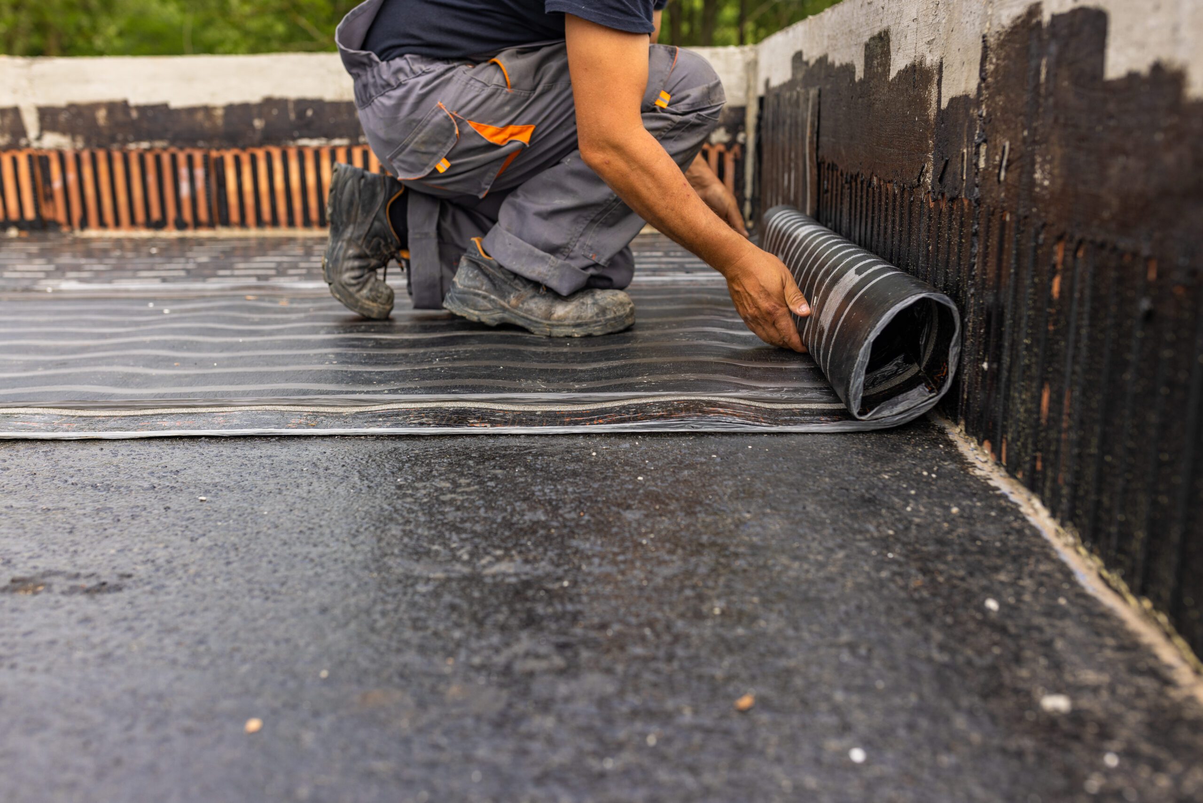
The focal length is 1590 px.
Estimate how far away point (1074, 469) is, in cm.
176.6
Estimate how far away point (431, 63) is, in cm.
254.5
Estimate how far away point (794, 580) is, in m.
1.734
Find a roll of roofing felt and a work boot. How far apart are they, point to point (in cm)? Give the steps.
Roll of roofing felt: pixel (868, 321), depth ≈ 208.0 cm
Work boot: pixel (532, 300), depth ≈ 260.6 cm
Difference in the image plane ≈ 46.7 cm
Depth difference = 260.6 - 208.0 = 52.6 cm
Total distance = √(difference in the image plane² + depth difference²) = √(46.7² + 52.6²) = 70.3 cm
